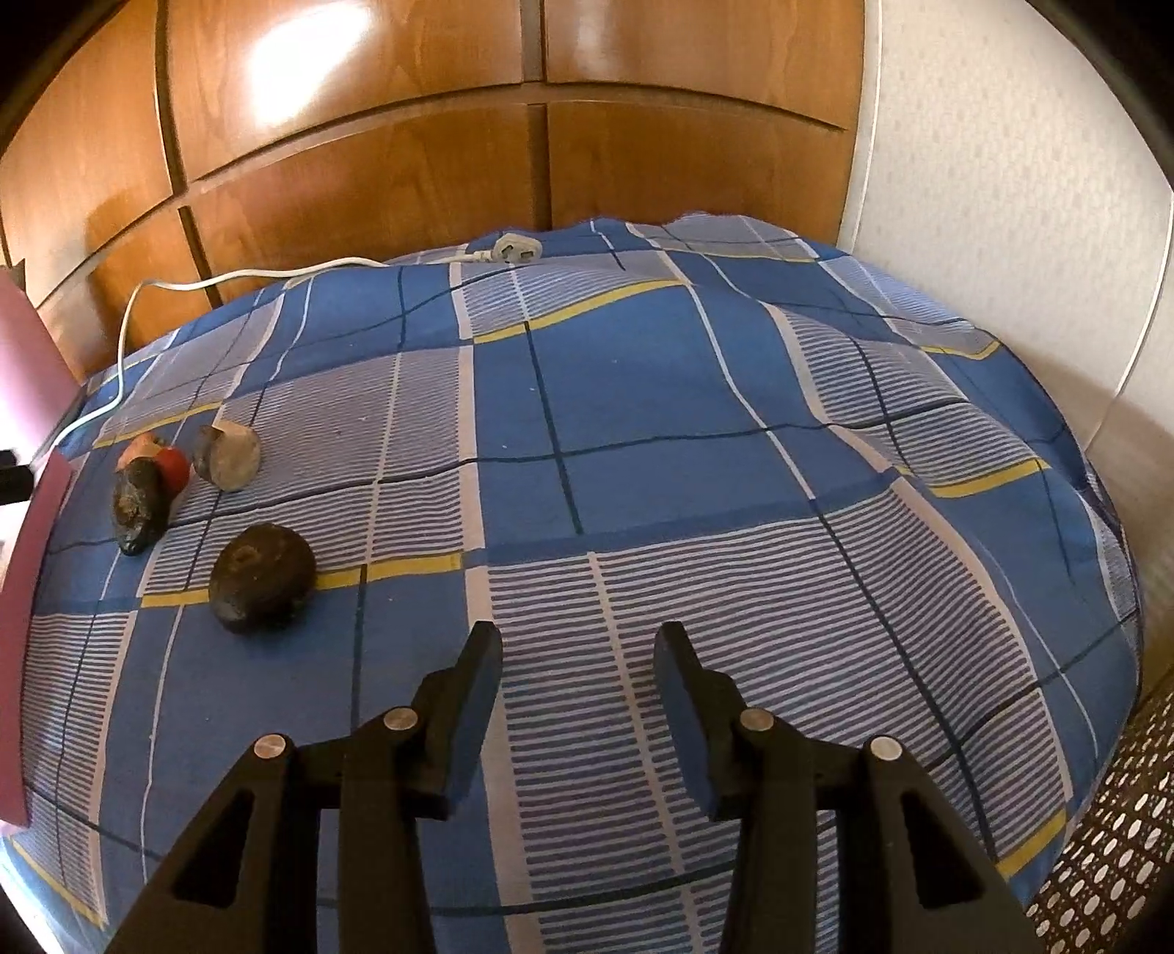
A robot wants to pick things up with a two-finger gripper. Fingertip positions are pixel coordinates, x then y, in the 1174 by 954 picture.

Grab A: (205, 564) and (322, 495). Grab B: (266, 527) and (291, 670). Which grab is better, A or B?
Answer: B

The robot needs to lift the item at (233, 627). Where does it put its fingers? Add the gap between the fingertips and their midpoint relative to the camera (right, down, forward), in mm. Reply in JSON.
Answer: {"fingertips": [[216, 658], [330, 529]], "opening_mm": 66, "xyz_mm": [-107, 28, 130]}

